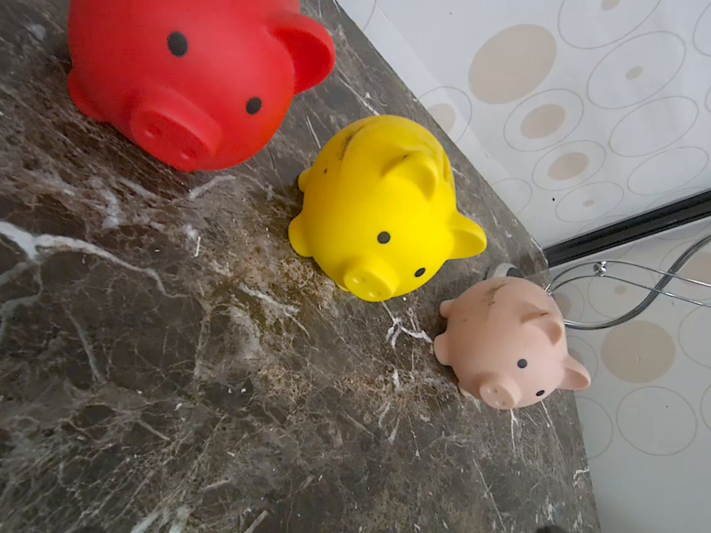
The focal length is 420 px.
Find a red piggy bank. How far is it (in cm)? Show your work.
Position in the image: (197, 49)
Edges: (70, 51), (334, 51)
Apparent span = 334 − 70 = 264 px
Physical span ≈ 10.8 cm
Distance = focal length × physical span ÷ apparent span = 420 × 10.8 ÷ 264 = 17.2 cm
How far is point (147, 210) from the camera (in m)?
0.223
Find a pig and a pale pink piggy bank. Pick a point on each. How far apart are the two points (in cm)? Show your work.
Pig: at (378, 225), depth ≈ 24.4 cm
Pale pink piggy bank: at (504, 349), depth ≈ 35.3 cm
Gap in the image plane ≈ 14.3 cm
Depth gap = 35.3 − 24.4 = 10.9 cm
Distance = √(gap in the image plane² + depth gap²) = √(14.3² + 10.9²) = 18.0 cm
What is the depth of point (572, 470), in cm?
61.5
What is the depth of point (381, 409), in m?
0.326
